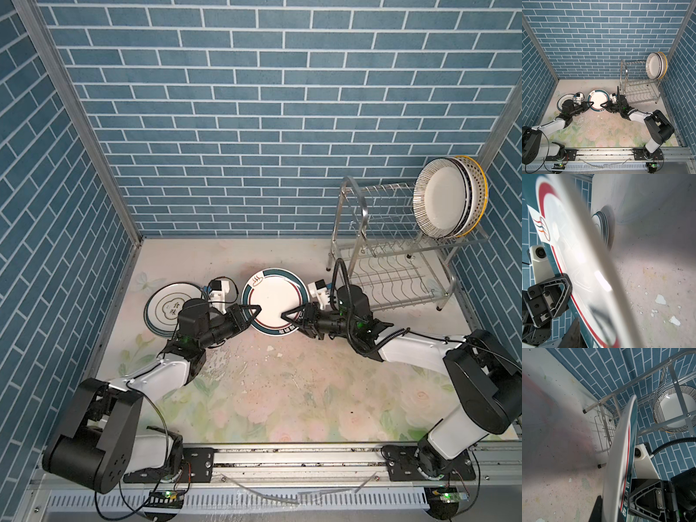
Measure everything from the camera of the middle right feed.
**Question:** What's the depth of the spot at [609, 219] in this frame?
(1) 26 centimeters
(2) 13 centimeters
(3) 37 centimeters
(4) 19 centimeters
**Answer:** (3)

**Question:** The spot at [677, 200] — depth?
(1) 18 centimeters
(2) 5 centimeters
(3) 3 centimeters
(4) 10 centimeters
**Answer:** (1)

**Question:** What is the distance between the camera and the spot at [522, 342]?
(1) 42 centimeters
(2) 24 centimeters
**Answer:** (2)

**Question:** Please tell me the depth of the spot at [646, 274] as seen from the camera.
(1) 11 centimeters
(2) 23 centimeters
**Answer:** (2)

